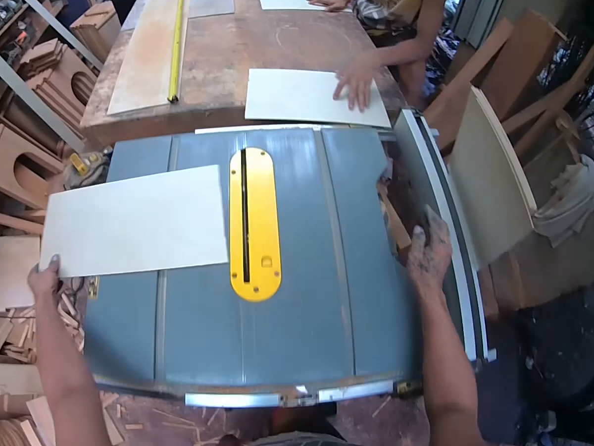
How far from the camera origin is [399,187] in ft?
3.972

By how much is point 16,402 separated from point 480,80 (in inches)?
124.89

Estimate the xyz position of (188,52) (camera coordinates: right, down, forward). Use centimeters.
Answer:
(-34.2, -57.6, 86.4)

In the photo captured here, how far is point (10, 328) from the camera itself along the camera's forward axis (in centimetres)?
101.4

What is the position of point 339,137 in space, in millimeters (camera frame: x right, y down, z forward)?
(110, -207, 730)

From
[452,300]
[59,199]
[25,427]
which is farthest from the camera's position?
[25,427]

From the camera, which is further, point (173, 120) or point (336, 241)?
point (173, 120)

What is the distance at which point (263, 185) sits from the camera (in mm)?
642

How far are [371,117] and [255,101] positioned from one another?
0.314 meters

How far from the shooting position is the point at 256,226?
1.979ft

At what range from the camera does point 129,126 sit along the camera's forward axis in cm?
73.1

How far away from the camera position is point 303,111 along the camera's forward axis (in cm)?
75.9

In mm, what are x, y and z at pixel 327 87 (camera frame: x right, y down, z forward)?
(100, -385, 817)

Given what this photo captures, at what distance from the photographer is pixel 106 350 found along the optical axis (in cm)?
47.0

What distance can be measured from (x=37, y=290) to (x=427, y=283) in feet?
2.343

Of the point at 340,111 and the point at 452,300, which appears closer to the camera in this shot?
the point at 452,300

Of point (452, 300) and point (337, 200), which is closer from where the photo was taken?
point (452, 300)

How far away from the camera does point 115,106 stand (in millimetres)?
721

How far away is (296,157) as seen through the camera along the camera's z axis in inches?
26.97

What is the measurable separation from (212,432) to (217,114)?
4.270 ft

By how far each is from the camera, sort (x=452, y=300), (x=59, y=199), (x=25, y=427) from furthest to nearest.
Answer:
(x=25, y=427)
(x=59, y=199)
(x=452, y=300)

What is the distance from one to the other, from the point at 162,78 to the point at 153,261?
1.885ft

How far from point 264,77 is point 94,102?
1.755ft
